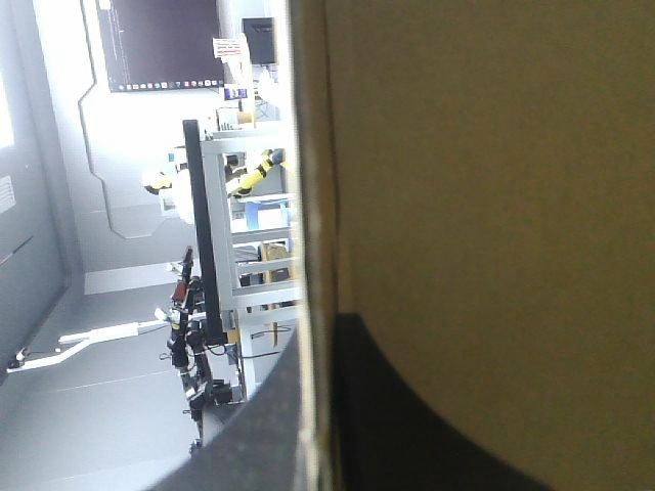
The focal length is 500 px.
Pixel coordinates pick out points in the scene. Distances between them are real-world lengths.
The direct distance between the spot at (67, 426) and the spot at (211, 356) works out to 2.40 m.
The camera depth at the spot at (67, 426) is 3.85 m.
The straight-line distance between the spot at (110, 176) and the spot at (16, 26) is 1.68 m.
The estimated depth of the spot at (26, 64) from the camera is 5.11 m.
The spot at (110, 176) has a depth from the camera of 5.65 m.
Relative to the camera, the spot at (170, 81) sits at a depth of 5.56 m.
